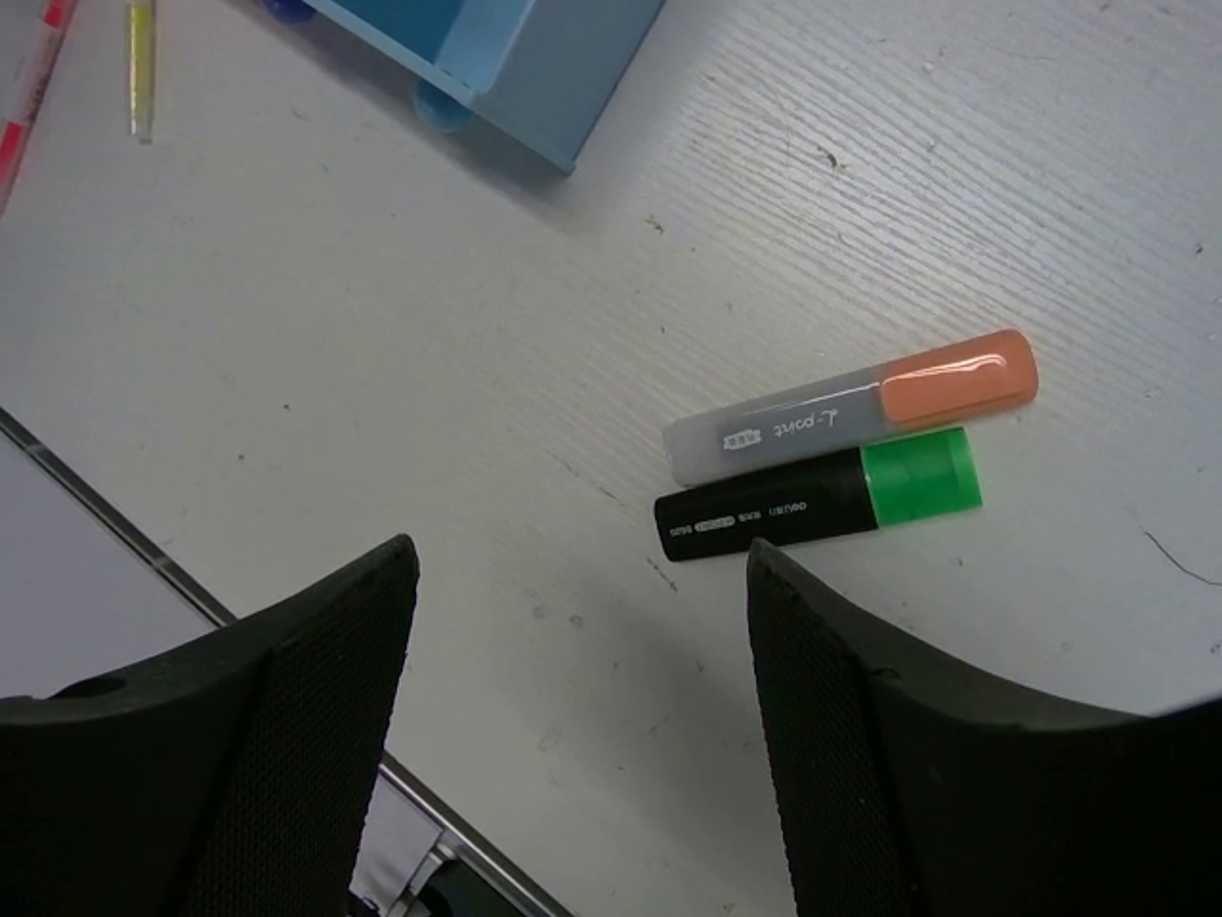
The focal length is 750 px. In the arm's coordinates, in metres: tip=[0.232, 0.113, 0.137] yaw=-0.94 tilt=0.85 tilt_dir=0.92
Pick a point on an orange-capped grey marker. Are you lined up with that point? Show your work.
Orange-capped grey marker: pixel (986, 373)
Spot straight below the gripper: (699, 491)
Gap right in the image ≈ 0.089 m
Gap up in the image ≈ 0.040 m
Image right, in the arm's axes = (cos(yaw), sin(yaw)) = (cos(-0.94), sin(-0.94)) = (0.590, -0.808)
Image up, in the arm's axes = (-sin(yaw), cos(yaw)) = (0.808, 0.590)
Move = gap right × image right + gap up × image up = 0.089 × (0.590, -0.808) + 0.040 × (0.808, 0.590) = (0.085, -0.048) m
Target = tip + move = (0.232, 0.113) + (0.085, -0.048) = (0.317, 0.065) m
Distance to move = √(0.085² + (-0.048)²) = 0.098 m
Lined up (within 0.02 m)? 0.098 ≥ 0.02, so no
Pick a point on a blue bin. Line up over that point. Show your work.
Blue bin: pixel (537, 67)
Spot straight below the gripper: (699, 491)
Gap right in the image ≈ -0.039 m
Gap up in the image ≈ 0.128 m
Image right, in the arm's axes = (cos(yaw), sin(yaw)) = (cos(-0.94), sin(-0.94)) = (0.590, -0.808)
Image up, in the arm's axes = (-sin(yaw), cos(yaw)) = (0.808, 0.590)
Move = gap right × image right + gap up × image up = -0.039 × (0.590, -0.808) + 0.128 × (0.808, 0.590) = (0.080, 0.107) m
Target = tip + move = (0.232, 0.113) + (0.080, 0.107) = (0.312, 0.220) m
Distance to move = √(0.080² + 0.107²) = 0.134 m
Lined up to begin with (within 0.02 m)? 0.134 ≥ 0.02, so no
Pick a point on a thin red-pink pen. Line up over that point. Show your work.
Thin red-pink pen: pixel (35, 67)
Spot straight below the gripper: (699, 491)
Gap right in the image ≈ -0.320 m
Gap up in the image ≈ 0.186 m
Image right, in the arm's axes = (cos(yaw), sin(yaw)) = (cos(-0.94), sin(-0.94)) = (0.590, -0.808)
Image up, in the arm's axes = (-sin(yaw), cos(yaw)) = (0.808, 0.590)
Move = gap right × image right + gap up × image up = -0.320 × (0.590, -0.808) + 0.186 × (0.808, 0.590) = (-0.039, 0.368) m
Target = tip + move = (0.232, 0.113) + (-0.039, 0.368) = (0.193, 0.481) m
Distance to move = √((-0.039)² + 0.368²) = 0.370 m
Lined up to begin with (within 0.02 m)? 0.370 ≥ 0.02, so no
